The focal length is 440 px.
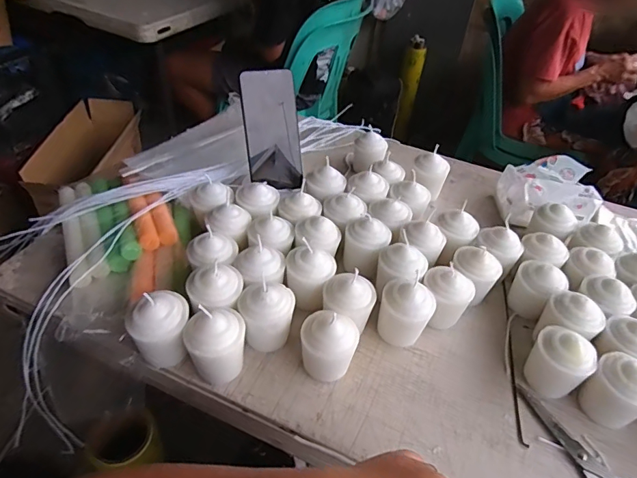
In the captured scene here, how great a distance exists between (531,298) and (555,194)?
0.224 metres

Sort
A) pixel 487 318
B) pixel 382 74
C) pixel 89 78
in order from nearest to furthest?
pixel 487 318, pixel 89 78, pixel 382 74

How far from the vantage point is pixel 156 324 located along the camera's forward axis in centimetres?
41.4

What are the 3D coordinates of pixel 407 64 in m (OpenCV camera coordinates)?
(0.429, -0.841, 2.116)

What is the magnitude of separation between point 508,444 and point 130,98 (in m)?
1.614

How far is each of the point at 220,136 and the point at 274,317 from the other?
1.276 feet

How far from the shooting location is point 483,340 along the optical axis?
20.29 inches

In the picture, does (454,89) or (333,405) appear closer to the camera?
(333,405)

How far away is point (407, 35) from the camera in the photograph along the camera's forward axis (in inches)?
83.81

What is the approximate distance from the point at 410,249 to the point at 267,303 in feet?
0.597

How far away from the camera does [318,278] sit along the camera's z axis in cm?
49.1

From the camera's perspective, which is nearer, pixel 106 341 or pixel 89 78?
pixel 106 341

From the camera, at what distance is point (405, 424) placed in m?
0.429

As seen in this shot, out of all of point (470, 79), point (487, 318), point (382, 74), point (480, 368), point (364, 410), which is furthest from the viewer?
point (470, 79)

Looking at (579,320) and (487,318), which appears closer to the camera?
(579,320)

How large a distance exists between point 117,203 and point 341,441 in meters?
0.418

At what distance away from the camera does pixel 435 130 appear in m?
2.262

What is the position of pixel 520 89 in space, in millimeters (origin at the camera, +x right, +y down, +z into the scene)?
(632, -470, 1375)

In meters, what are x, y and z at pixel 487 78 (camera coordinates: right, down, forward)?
(0.578, -0.547, 1.501)

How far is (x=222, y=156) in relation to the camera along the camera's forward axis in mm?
692

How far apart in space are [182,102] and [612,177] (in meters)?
1.498

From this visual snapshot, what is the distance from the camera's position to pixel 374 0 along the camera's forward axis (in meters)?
1.956

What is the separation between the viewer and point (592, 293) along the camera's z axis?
0.510 metres
